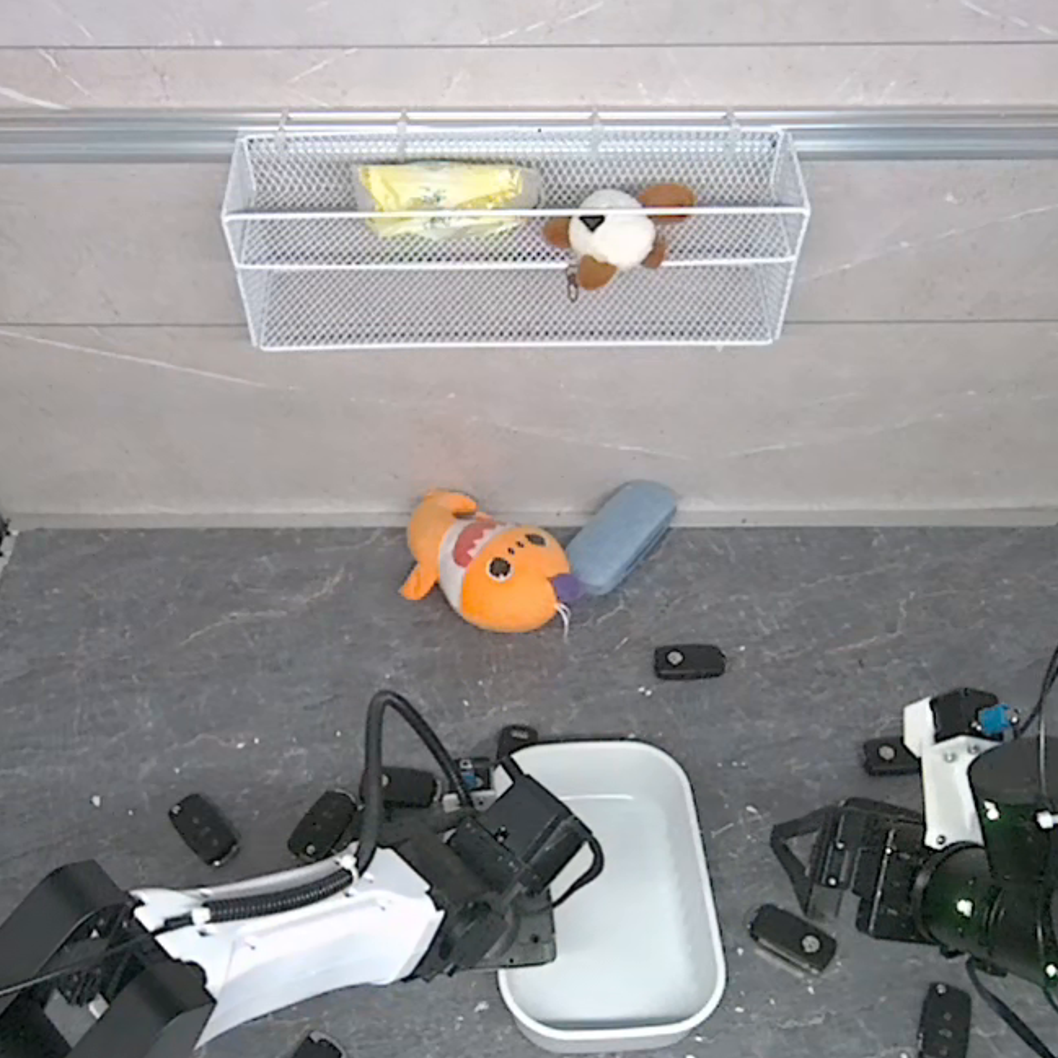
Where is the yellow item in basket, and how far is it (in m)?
(400, 199), 0.856 m
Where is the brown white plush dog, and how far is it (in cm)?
(612, 229), 87.2 cm
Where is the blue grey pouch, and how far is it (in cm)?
(628, 525), 119.7 cm
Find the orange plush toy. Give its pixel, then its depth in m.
(493, 574), 1.074 m
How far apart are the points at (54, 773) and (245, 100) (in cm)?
58.6
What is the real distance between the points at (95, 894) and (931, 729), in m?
0.469
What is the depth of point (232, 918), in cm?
53.1
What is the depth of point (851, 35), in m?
0.890
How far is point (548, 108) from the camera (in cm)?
93.7
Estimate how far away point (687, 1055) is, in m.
0.877
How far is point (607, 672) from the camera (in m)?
1.115
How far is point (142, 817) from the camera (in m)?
1.010
